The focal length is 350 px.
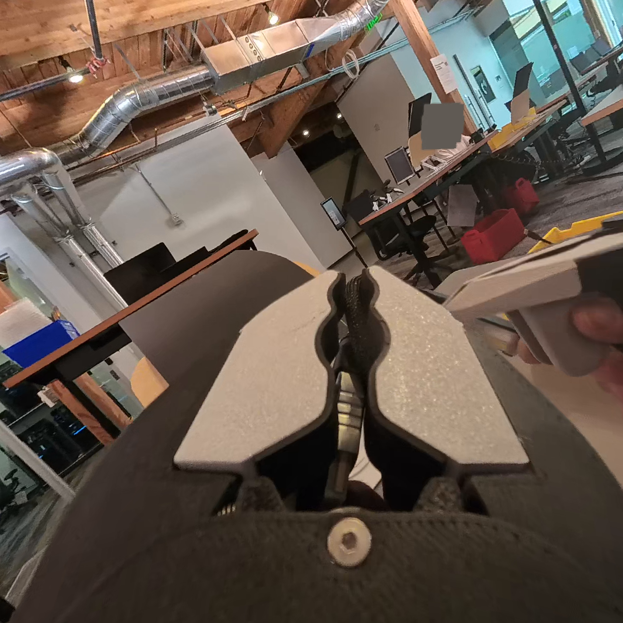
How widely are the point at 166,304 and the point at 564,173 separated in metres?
4.45

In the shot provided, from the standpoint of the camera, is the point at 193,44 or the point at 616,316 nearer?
the point at 616,316

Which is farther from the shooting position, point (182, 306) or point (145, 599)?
point (182, 306)

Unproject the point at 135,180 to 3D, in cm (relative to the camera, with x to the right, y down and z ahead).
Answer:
(-211.5, -161.5, 453.0)

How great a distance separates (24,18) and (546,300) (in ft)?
12.29

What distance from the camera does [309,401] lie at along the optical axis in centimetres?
7.6

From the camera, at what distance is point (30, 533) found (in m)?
4.28

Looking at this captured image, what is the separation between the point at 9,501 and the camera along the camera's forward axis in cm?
513.6

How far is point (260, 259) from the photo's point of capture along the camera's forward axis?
72.2cm

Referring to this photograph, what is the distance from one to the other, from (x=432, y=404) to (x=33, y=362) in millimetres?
1900

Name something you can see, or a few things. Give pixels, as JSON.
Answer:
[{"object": "black braided HDMI cable", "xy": [357, 306]}]

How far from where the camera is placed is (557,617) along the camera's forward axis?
4.0 cm

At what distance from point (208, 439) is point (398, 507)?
0.30 m

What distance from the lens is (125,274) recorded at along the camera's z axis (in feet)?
6.06

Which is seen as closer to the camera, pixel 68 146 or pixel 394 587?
pixel 394 587

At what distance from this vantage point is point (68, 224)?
162.47 inches

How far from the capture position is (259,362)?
0.09 meters

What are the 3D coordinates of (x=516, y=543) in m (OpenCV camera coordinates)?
(0.029, 0.032, 0.047)
